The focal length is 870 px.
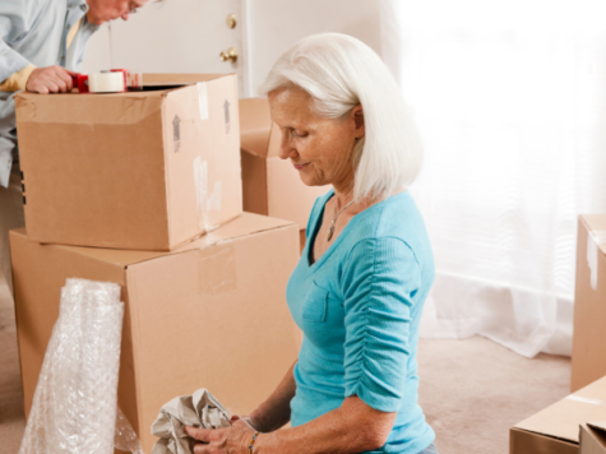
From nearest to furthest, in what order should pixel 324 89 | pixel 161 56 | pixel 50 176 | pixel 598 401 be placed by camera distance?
pixel 324 89
pixel 598 401
pixel 50 176
pixel 161 56

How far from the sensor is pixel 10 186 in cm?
245

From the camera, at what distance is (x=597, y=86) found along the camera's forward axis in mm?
2519

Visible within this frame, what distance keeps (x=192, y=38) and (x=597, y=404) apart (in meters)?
2.53

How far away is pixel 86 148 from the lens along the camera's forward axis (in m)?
1.80

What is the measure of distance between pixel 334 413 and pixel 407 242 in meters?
0.24

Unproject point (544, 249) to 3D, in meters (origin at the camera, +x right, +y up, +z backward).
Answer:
(0.72, -0.07, -2.72)

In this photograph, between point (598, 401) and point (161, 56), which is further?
point (161, 56)

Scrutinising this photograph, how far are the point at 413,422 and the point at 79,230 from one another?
0.95 m

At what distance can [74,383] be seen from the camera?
1.84m

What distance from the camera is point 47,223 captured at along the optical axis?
1920 millimetres

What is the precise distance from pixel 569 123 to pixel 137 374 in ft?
4.77

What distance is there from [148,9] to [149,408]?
2310 mm

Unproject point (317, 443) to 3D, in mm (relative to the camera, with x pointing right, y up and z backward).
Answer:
(17, -277, -1129)

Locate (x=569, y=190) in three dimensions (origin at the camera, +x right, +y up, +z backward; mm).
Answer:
(763, 106, -2619)

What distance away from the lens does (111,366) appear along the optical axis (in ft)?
6.04

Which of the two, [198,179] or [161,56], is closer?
[198,179]

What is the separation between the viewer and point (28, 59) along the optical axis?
7.26 ft

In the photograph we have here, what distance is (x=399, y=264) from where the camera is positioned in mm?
1137

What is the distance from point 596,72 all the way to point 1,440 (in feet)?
6.22

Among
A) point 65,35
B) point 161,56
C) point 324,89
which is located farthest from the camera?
point 161,56

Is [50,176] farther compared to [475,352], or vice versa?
[475,352]

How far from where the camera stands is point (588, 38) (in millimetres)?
2497
